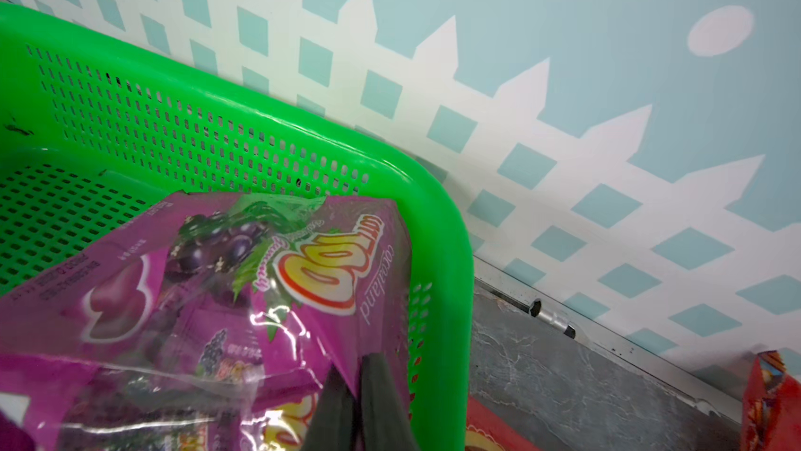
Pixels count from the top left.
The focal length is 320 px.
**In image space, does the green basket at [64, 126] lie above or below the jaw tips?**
above

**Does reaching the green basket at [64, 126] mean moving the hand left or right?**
left

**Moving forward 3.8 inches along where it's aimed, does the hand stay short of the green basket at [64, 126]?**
yes

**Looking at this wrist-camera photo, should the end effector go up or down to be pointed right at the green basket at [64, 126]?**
up

